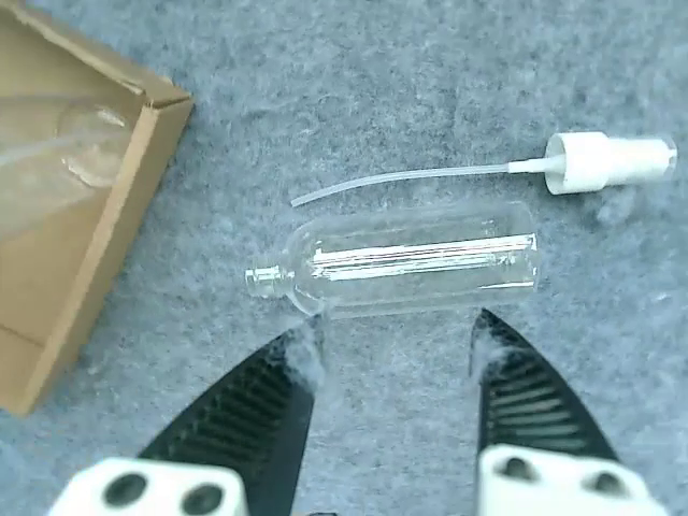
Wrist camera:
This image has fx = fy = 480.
What's the as-the-crow-flies distance from the cardboard box at pixel [119, 183] to point [604, 318]? Answer: 8.3 in
what depth is the cardboard box at pixel [119, 183] at Answer: 6.6 in
How far off is point [558, 212] from whoever took this picture? Answer: 8.0 in
Are the camera and point [418, 405] more than 16 in apart? Yes or no? Answer: No
Estimate the distance from the camera to point [667, 38]. Answer: 7.0 in
How far away from the viewer does point [604, 318] sit? Answer: 8.7 in
